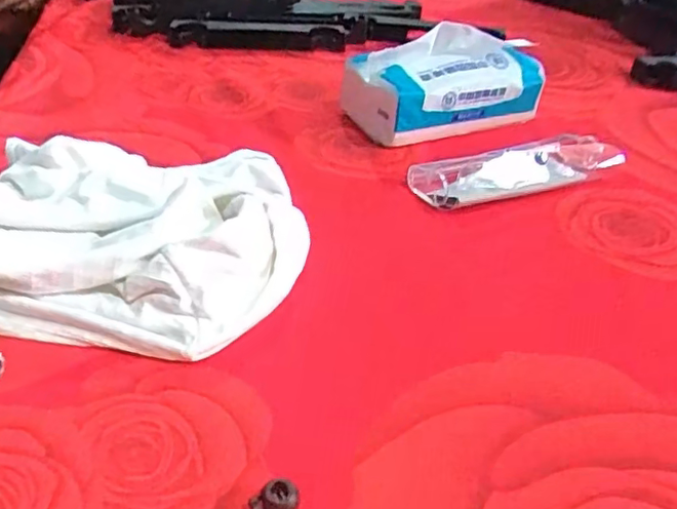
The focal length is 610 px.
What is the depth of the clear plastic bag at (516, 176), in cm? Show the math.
Edges: (411, 191), (620, 149)
Actual size ~ 16.2 cm
Apparent size = sqrt((620 - 411)**2 + (191 - 149)**2) = 213 px
Distance from the camera = focal length * actual size / apparent size = 610 * 16.2 / 213 = 46.4 cm
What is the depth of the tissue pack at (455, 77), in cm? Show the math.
Edges: (340, 106), (540, 62)
Actual size ~ 18.1 cm
Apparent size = sqrt((540 - 340)**2 + (106 - 62)**2) = 205 px
Distance from the camera = focal length * actual size / apparent size = 610 * 18.1 / 205 = 53.9 cm
